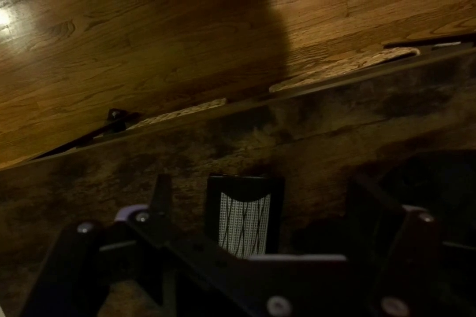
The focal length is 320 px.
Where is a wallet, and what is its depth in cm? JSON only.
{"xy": [244, 220], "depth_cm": 38.4}
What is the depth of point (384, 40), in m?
1.026
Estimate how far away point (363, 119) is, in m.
0.364
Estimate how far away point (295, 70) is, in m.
1.080
